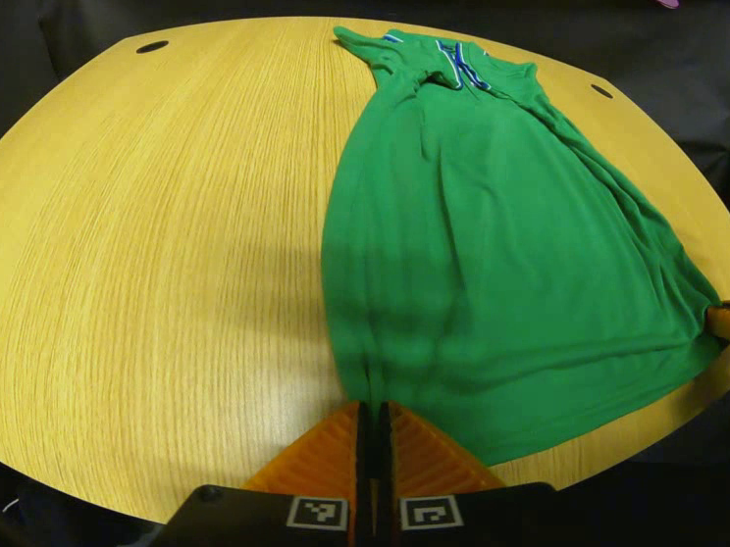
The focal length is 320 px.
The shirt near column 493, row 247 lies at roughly 6.7 inches from the camera.
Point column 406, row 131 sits 8.2 inches from the camera.
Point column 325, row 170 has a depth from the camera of 7.6 inches.
